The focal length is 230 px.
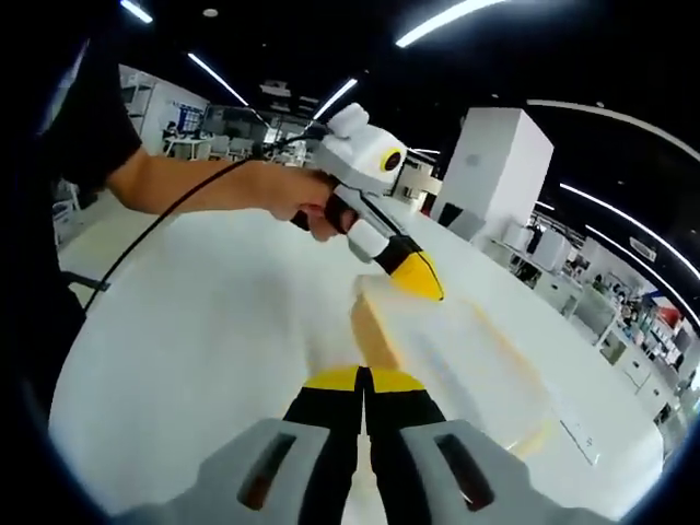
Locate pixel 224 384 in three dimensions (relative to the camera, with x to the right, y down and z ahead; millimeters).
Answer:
(-106, 90, 136)

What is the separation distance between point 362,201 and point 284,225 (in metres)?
0.320

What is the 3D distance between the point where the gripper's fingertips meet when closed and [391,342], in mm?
15

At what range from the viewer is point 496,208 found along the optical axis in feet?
8.389

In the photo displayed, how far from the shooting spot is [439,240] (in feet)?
2.938

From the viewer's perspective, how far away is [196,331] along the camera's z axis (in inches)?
6.48

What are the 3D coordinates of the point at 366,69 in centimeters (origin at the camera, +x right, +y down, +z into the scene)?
(5.9, -328.2, 279.3)

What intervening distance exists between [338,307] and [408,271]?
0.124 meters

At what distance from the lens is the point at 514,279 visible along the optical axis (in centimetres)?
79.4

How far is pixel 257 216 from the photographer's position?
472mm

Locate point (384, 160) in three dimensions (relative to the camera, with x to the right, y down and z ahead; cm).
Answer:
(2.0, -10.1, 20.2)

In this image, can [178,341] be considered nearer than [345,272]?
Yes

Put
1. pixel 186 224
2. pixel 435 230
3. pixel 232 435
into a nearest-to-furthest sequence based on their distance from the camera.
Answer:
pixel 232 435 < pixel 186 224 < pixel 435 230

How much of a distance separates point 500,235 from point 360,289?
3260mm

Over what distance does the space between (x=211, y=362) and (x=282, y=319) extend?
93mm

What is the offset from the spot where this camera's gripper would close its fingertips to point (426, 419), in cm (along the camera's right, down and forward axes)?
(0.9, -0.6, -6.6)

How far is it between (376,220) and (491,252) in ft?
10.546

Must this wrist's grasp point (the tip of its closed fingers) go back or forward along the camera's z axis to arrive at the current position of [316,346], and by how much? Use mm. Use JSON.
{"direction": "forward", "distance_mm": 85}

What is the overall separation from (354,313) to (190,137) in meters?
6.916

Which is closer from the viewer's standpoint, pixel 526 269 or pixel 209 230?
pixel 209 230

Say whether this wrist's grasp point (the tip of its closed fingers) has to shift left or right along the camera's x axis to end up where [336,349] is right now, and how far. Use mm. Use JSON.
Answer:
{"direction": "left", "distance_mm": 38}

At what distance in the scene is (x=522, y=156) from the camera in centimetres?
230.6

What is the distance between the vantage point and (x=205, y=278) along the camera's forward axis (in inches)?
9.14

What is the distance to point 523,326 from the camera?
0.413 m

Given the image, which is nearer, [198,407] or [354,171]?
[198,407]

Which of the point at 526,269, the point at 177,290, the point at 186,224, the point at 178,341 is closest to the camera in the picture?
the point at 178,341

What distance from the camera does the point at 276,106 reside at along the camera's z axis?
526.7cm
